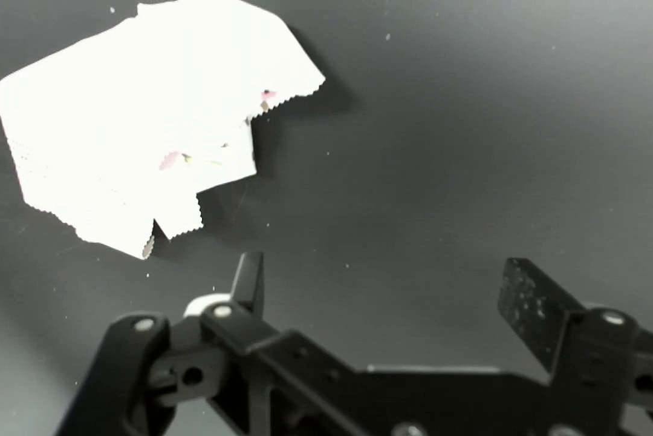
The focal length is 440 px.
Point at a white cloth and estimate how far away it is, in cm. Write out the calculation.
Location: (166, 141)
Edge pixels: (114, 27), (201, 190)
Apparent span = √((201 − 114)² + (190 − 27)²) = 185 px
Real span ≈ 9.5 cm
Distance = focal length × real span ÷ apparent span = 440 × 9.5 ÷ 185 = 22.6 cm
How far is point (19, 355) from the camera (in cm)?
34.5
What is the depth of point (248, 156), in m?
0.23
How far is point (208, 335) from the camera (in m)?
0.11
